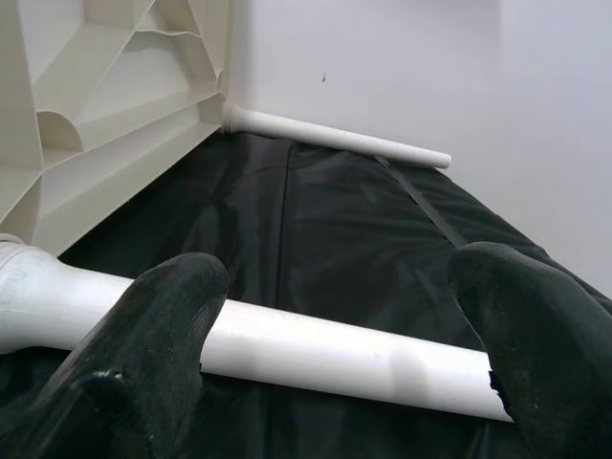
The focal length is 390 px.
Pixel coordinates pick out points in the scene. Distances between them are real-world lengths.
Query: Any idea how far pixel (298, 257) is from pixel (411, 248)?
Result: approx. 105 millimeters
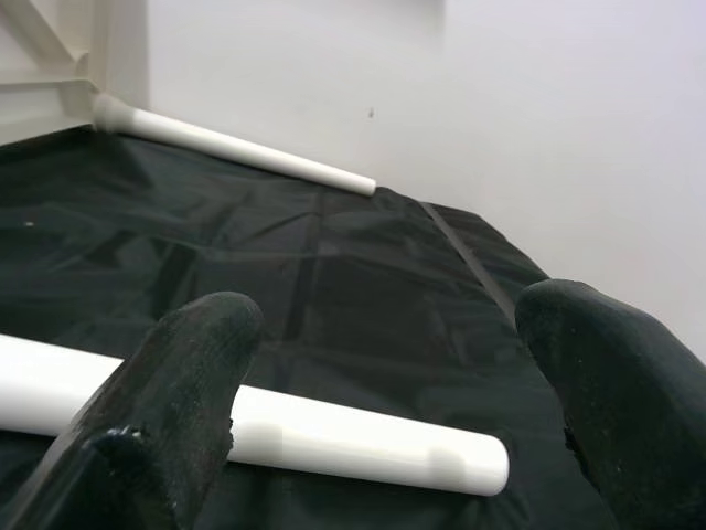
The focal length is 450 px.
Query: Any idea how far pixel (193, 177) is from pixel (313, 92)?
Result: approx. 225 millimeters
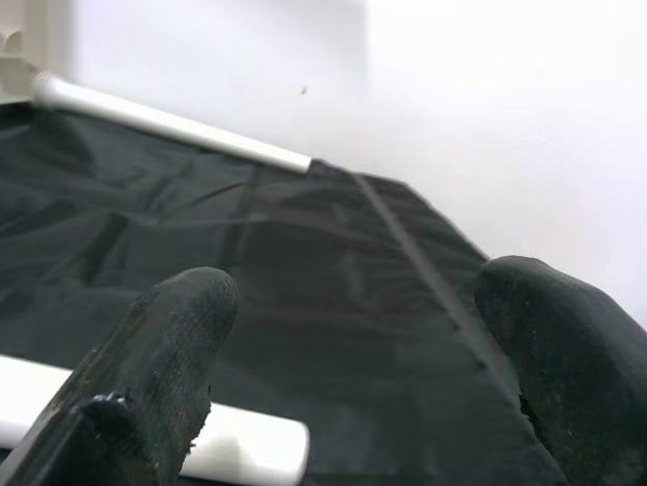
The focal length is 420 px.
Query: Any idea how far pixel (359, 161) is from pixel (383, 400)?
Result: approx. 487 millimeters
